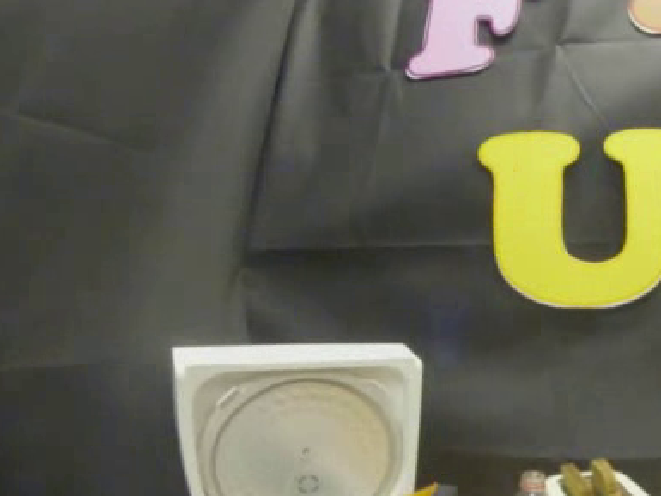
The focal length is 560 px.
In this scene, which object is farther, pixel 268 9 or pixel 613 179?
pixel 268 9

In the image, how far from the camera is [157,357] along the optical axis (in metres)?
0.986

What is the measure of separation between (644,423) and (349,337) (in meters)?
0.558

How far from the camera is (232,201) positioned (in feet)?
3.899

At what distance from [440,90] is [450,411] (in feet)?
2.263

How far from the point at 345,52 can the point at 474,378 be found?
2.787 ft

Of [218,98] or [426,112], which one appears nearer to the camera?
[426,112]

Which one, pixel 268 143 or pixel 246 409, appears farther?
pixel 268 143

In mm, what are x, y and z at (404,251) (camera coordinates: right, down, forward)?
(135, 7, 998)

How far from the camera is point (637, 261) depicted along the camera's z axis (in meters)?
0.765

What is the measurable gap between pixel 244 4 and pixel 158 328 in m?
0.818

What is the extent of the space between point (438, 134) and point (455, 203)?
16.2cm

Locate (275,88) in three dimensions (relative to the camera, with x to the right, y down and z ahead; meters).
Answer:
(-0.158, -0.426, 1.296)

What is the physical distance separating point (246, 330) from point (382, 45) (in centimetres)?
75.1

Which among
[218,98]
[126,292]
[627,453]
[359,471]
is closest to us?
[359,471]

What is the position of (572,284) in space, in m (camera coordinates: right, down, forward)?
(0.388, 0.068, 0.821)

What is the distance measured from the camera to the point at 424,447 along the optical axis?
0.924 m

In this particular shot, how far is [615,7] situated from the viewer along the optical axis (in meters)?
0.875

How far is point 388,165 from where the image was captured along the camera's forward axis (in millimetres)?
1053

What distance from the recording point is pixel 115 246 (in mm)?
934

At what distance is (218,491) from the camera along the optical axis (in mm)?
499

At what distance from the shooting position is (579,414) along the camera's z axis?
2.570 ft

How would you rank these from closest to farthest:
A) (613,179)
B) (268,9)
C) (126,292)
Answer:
(613,179)
(126,292)
(268,9)
